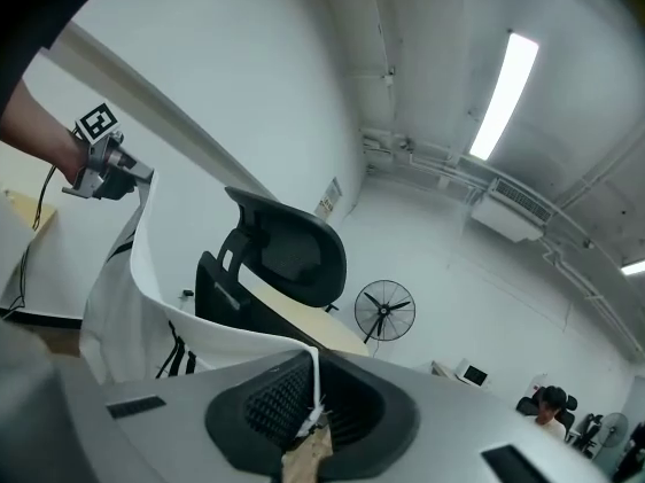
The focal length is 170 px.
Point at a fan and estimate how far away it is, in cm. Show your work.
Pixel: (385, 305)
Opposite edges: (354, 312), (414, 308)
Span in pixels = sqrt((414 - 354)^2 + (312 - 308)^2) = 60 px
True span ≈ 79.0 cm
Depth = focal length * true span / span in pixels = 170 * 79.0 / 60 = 223.8 cm
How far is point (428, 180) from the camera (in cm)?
240.0
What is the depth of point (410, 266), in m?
2.420
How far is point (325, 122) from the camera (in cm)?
145.6
